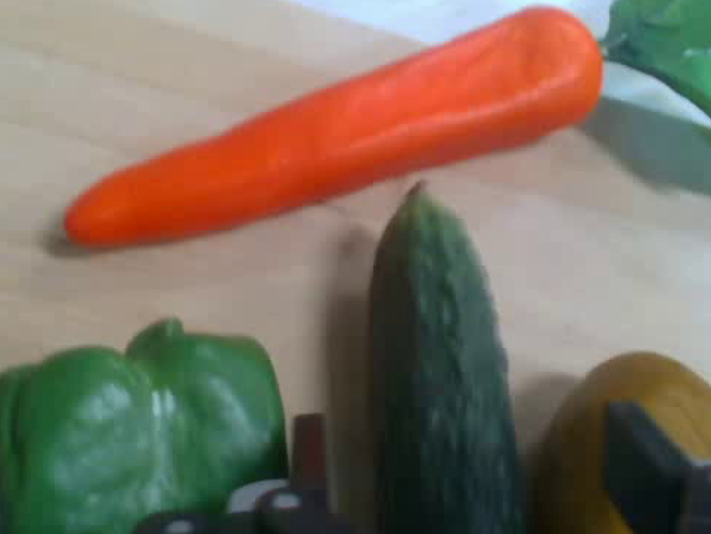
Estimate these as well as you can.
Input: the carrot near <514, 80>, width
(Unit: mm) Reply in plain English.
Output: Somewhere near 31 millimetres.
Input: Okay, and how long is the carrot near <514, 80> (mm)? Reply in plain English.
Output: It measures roughly 166 millimetres.
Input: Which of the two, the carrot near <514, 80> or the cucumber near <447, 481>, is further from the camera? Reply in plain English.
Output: I think the carrot.
